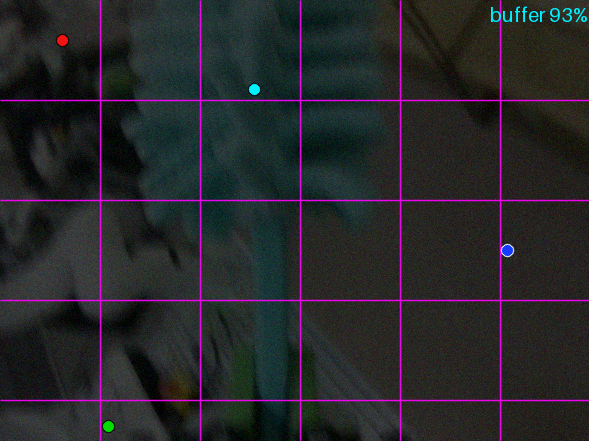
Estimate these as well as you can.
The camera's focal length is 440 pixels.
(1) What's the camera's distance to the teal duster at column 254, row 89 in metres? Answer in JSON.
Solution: {"result_m": 0.10}
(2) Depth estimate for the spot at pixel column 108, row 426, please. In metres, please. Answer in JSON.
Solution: {"result_m": 1.00}
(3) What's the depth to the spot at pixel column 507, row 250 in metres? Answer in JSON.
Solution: {"result_m": 0.56}
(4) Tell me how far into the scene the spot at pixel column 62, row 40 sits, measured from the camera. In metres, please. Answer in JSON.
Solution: {"result_m": 2.30}
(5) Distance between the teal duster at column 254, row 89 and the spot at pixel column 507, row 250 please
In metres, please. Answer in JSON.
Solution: {"result_m": 0.56}
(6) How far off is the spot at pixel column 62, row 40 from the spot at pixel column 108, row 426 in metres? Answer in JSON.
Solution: {"result_m": 2.31}
